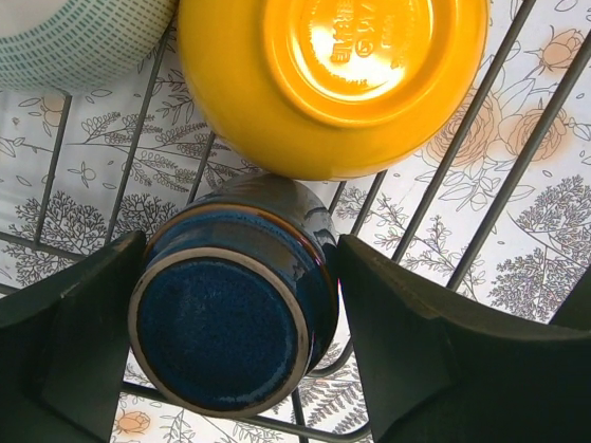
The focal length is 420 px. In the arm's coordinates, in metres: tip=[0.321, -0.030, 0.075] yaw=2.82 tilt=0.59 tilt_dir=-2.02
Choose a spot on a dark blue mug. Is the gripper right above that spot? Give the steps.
Dark blue mug: at (235, 310)
Where the gripper would land: (240, 243)
Error right in the image ≈ -0.005 m
Error up in the image ≈ 0.003 m
Image right, in the arm's axes = (cos(yaw), sin(yaw)) = (cos(2.82), sin(2.82)) = (-0.949, 0.316)
Image up, in the arm's axes = (-sin(yaw), cos(yaw)) = (-0.316, -0.949)
Move = error right × image right + error up × image up = -0.005 × (-0.949, 0.316) + 0.003 × (-0.316, -0.949) = (0.004, -0.004) m
Target = tip + move = (0.321, -0.030) + (0.004, -0.004) = (0.325, -0.034) m
Length of the move = √(0.004² + (-0.004)²) = 0.006 m
Lined up (within 0.02 m)? 0.006 < 0.02, so yes
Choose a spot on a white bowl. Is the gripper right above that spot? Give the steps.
White bowl: at (47, 14)
Where the gripper would land: (240, 243)
Error right in the image ≈ -0.056 m
Error up in the image ≈ 0.075 m
Image right, in the arm's axes = (cos(yaw), sin(yaw)) = (cos(2.82), sin(2.82)) = (-0.949, 0.316)
Image up, in the arm's axes = (-sin(yaw), cos(yaw)) = (-0.316, -0.949)
Move = error right × image right + error up × image up = -0.056 × (-0.949, 0.316) + 0.075 × (-0.316, -0.949) = (0.029, -0.089) m
Target = tip + move = (0.321, -0.030) + (0.029, -0.089) = (0.350, -0.119) m
Length of the move = √(0.029² + (-0.089)²) = 0.094 m
Lined up (within 0.02 m)? 0.094 ≥ 0.02, so no
